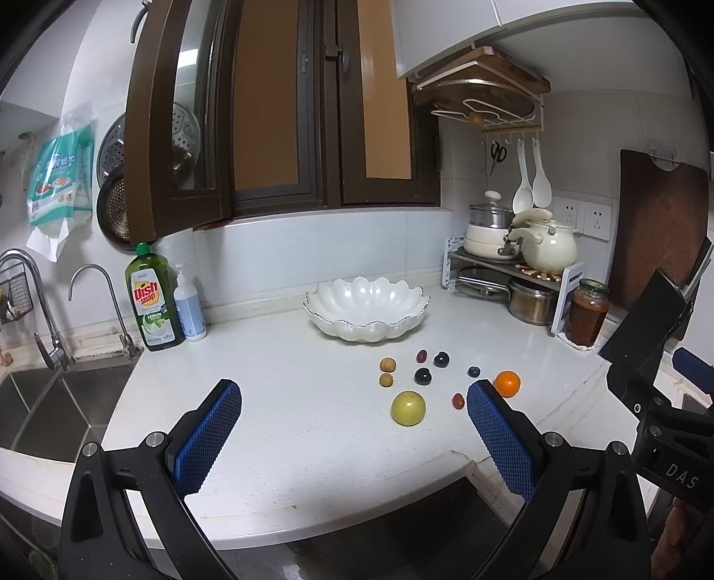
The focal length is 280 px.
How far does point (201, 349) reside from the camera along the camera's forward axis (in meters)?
0.543

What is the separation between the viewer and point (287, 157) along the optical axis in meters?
0.730

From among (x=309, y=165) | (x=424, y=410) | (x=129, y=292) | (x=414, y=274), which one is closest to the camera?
(x=424, y=410)

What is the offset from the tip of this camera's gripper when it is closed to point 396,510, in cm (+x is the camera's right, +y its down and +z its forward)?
(5.0, 20.8, 12.1)

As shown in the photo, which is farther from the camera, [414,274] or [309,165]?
[414,274]

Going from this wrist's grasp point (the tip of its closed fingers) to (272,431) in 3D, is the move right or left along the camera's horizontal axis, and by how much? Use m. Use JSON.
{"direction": "left", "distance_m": 0.112}

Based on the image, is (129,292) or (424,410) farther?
(129,292)

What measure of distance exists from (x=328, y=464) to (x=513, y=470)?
28.2 cm

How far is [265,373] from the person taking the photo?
18.51 inches

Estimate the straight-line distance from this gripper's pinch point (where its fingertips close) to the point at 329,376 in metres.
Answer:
0.347

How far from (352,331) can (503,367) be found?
29.7 centimetres

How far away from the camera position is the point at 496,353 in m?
0.500

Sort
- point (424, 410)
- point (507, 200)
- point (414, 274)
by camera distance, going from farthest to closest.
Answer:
point (414, 274) → point (507, 200) → point (424, 410)

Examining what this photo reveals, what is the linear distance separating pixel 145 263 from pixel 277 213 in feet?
1.262

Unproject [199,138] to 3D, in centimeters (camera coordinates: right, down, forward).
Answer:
(-35.5, -38.0, 47.4)

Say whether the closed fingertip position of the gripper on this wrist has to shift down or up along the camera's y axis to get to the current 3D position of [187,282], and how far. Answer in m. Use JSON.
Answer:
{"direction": "up", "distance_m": 0.083}

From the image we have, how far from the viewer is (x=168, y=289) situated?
1.696ft

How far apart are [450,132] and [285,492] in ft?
3.243

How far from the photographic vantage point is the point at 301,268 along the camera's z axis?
717mm

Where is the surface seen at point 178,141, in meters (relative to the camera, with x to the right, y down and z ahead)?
(-0.412, -0.380, 0.464)

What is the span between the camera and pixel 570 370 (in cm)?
41.0

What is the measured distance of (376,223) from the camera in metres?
0.746

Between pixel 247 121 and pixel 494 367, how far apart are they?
90.0 centimetres

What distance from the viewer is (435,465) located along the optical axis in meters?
0.281

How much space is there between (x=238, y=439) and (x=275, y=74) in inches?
37.29

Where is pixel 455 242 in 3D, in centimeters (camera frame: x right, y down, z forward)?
(31.0, -18.4, 78.3)

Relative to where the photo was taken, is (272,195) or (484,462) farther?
(272,195)
